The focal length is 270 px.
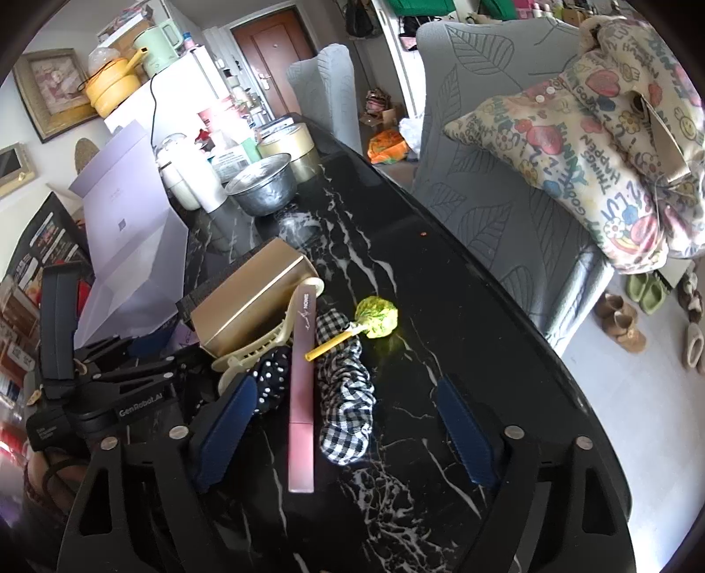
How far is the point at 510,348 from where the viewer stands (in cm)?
14.3

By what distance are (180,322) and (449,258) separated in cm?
25.3

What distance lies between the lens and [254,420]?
0.167m

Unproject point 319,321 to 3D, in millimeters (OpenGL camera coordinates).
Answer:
(-17, -12, -170)

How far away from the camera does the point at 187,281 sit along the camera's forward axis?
309 mm

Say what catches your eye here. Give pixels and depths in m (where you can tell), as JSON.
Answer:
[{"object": "printed cushion", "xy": [595, 154]}, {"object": "gingham scrunchie", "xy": [346, 396], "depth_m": 0.126}, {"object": "slim pink box", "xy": [302, 396], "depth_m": 0.144}, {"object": "green lollipop", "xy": [376, 318], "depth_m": 0.158}, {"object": "polka-dot scrunchie", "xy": [269, 379], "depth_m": 0.159}]

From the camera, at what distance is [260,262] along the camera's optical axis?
20.5 centimetres

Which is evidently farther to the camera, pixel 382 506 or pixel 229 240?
pixel 229 240

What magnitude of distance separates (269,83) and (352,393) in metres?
4.064

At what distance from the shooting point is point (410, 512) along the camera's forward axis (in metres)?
0.107

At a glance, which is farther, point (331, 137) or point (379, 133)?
point (379, 133)

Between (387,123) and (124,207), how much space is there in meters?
2.105

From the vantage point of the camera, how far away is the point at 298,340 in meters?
0.160

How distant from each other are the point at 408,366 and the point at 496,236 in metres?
0.265

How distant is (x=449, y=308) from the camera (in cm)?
17.4

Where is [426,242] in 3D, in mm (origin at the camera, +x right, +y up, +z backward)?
(67, 49, -217)

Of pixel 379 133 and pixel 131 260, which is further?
pixel 379 133

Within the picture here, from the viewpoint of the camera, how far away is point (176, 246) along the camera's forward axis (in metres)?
0.334
